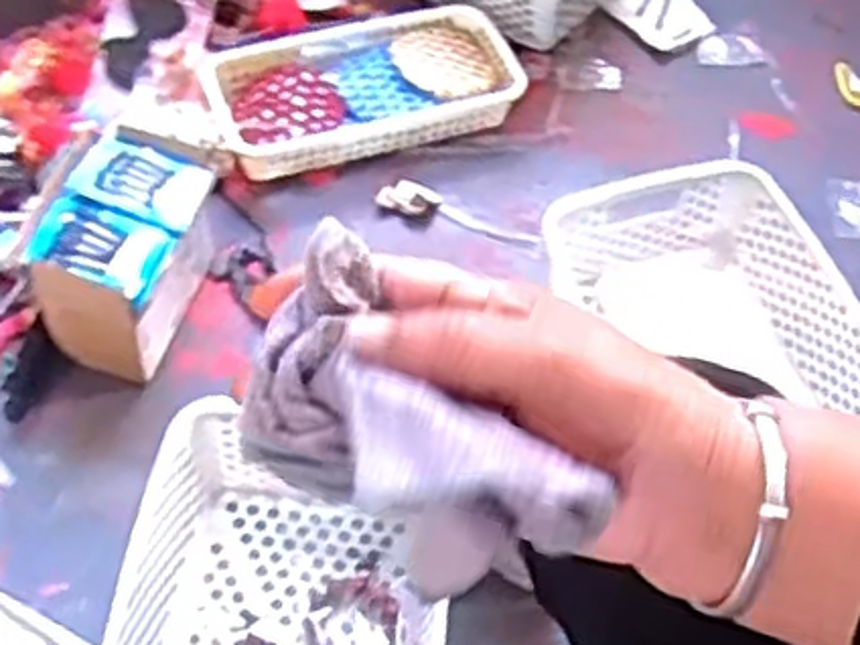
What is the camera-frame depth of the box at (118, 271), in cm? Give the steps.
Opposite edges: (170, 148), (66, 355)
Real span parallel to the image plane ≈ 17.5 cm
Apparent span = √((170 - 66)² + (355 - 148)²) = 232 px
Focal length ≈ 1220 px
Distance from the camera = focal length × real span / apparent span = 1220 × 17.5 / 232 = 92.0 cm
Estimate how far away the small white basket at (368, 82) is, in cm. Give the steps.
Opposite edges: (215, 123), (515, 55)
Real span parallel to the image plane ≈ 27.2 cm
Apparent span = √((515 - 215)² + (123 - 55)²) = 308 px
Distance from the camera = focal length × real span / apparent span = 1220 × 27.2 / 308 = 107.7 cm
